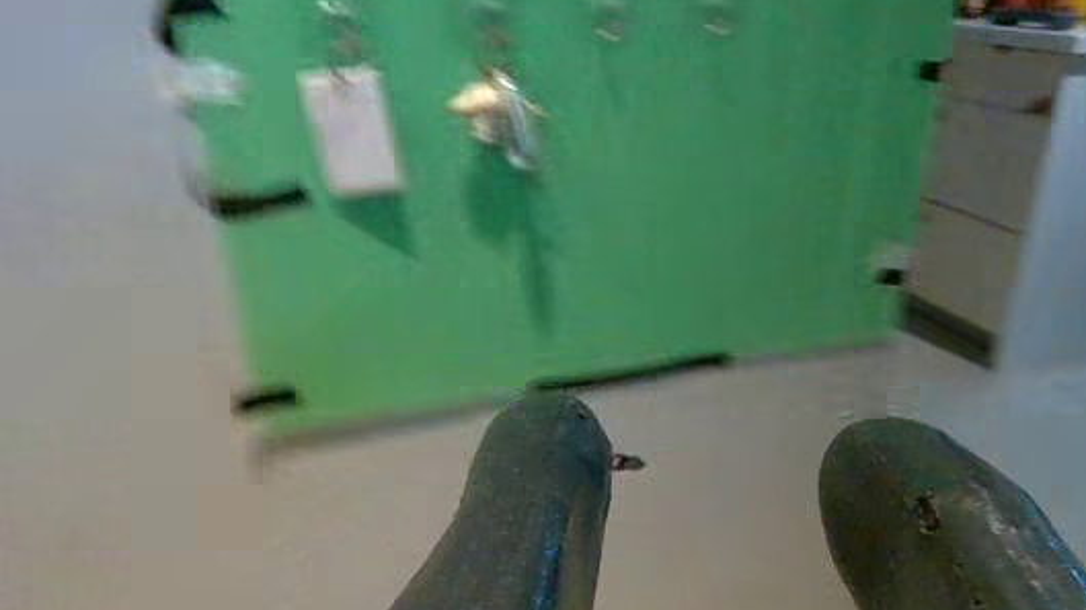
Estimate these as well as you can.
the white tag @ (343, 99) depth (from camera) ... 52.1 centimetres
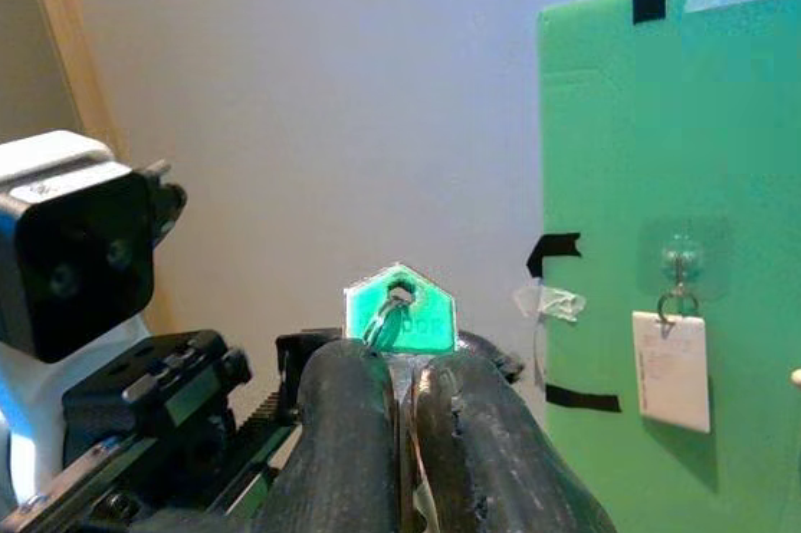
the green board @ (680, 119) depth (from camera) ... 31.6 centimetres
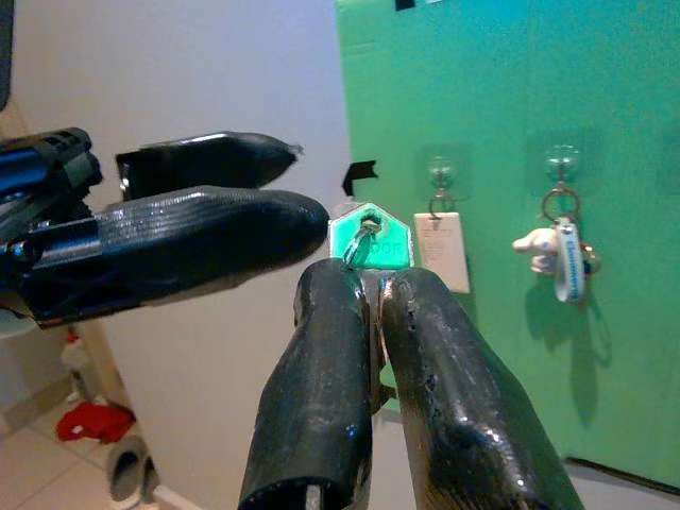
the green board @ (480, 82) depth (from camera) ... 31.9 centimetres
